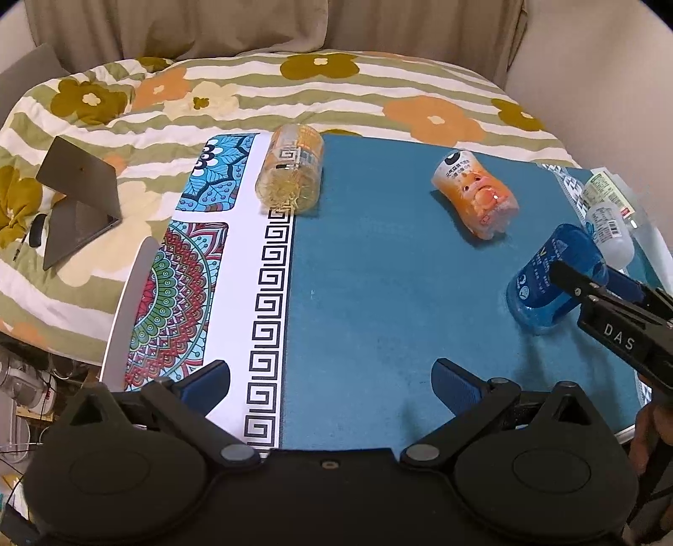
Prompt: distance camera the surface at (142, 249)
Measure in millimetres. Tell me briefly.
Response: It's about 231 mm away.

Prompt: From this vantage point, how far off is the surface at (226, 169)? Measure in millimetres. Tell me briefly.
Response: About 333 mm from the camera.

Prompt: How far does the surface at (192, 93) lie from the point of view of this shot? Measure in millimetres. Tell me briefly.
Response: About 796 mm from the camera.

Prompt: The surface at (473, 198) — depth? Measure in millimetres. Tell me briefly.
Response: Looks like 265 mm.

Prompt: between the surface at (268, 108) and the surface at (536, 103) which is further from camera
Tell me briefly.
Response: I think the surface at (536, 103).

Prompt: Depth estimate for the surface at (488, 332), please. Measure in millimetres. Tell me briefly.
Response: Looks like 249 mm.

